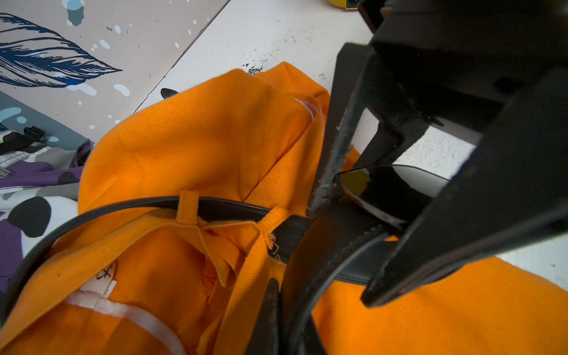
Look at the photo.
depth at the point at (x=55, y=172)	25.9 cm.
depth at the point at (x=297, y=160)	14.5 cm.
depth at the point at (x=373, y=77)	8.1 cm.
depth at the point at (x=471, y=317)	14.5 cm.
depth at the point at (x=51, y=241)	13.2 cm.
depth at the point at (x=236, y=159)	17.0 cm.
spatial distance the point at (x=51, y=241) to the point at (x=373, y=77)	21.3 cm.
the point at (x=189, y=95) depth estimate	14.9 cm.
